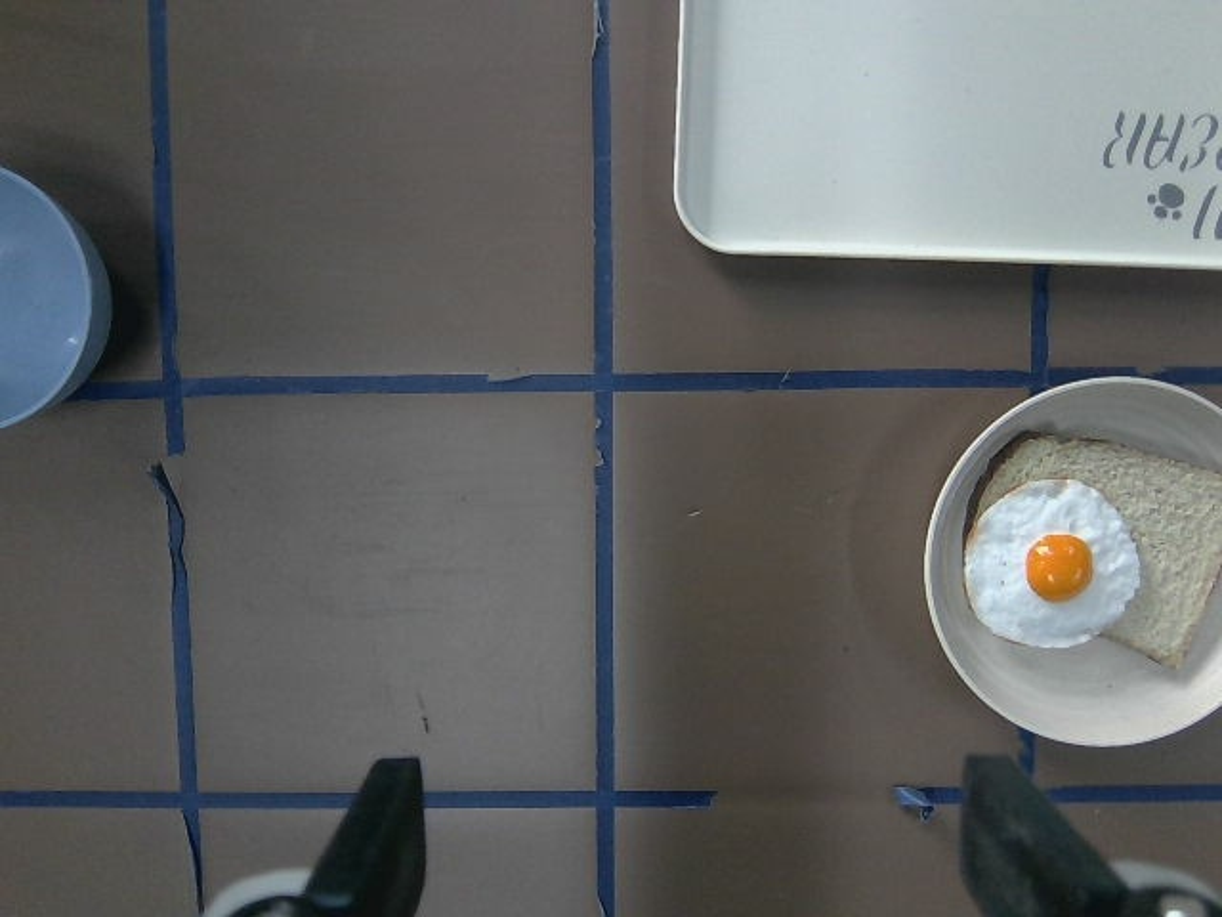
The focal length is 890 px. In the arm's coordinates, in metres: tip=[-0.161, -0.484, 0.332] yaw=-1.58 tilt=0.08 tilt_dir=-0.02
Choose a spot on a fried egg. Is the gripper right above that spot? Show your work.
Fried egg: pixel (1051, 554)
Where the gripper would land: (643, 545)
Error right in the picture ≈ 0.214 m
Error up in the picture ≈ -0.005 m
Picture right, in the arm's axes = (cos(yaw), sin(yaw)) = (cos(-1.58), sin(-1.58)) = (-0.009, -1.000)
Picture up, in the arm's axes = (-sin(yaw), cos(yaw)) = (1.000, -0.009)
Move = error right × picture right + error up × picture up = 0.214 × (-0.009, -1.000) + (-0.005) × (1.000, -0.009) = (-0.007, -0.214) m
New position = tip + move = (-0.161, -0.484) + (-0.007, -0.214) = (-0.168, -0.698) m
Distance to move = √((-0.007)² + (-0.214)²) = 0.214 m
Lined up (within 0.02 m)? 0.214 ≥ 0.02, so no
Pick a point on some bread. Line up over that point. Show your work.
Bread: pixel (1169, 501)
Where the gripper would land: (643, 545)
Error right in the picture ≈ 0.285 m
Error up in the picture ≈ 0.020 m
Picture right, in the arm's axes = (cos(yaw), sin(yaw)) = (cos(-1.58), sin(-1.58)) = (-0.009, -1.000)
Picture up, in the arm's axes = (-sin(yaw), cos(yaw)) = (1.000, -0.009)
Move = error right × picture right + error up × picture up = 0.285 × (-0.009, -1.000) + 0.020 × (1.000, -0.009) = (0.017, -0.285) m
New position = tip + move = (-0.161, -0.484) + (0.017, -0.285) = (-0.144, -0.769) m
Distance to move = √(0.017² + (-0.285)²) = 0.286 m
Lined up before moving (within 0.02 m)? 0.286 ≥ 0.02, so no
